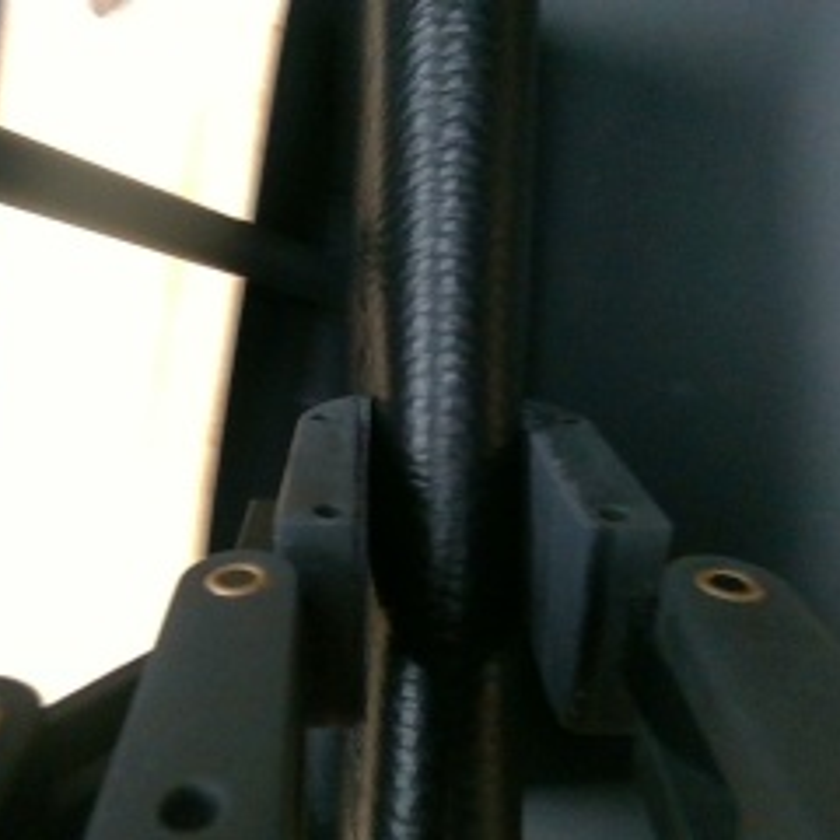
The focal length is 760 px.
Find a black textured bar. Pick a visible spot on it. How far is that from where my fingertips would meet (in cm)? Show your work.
Where the fingertips would meet: pixel (433, 464), depth: about 11.2 cm
Black textured bar: pixel (449, 50), depth: about 10.1 cm
Ahead = object depth - fingertip depth = 10.1 - 11.2 = -1.1 cm
Right of the fingertips: about 0.1 cm
Down from the fingertips: about -5.6 cm
Total distance = sqrt(ahead^2 + right^2 + down^2) = sqrt((-1.1)^2 + 0.1^2 + (-5.6)^2) = 5.7 cm
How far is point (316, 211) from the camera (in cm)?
19.1
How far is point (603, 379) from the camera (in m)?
0.155
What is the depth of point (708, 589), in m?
0.071
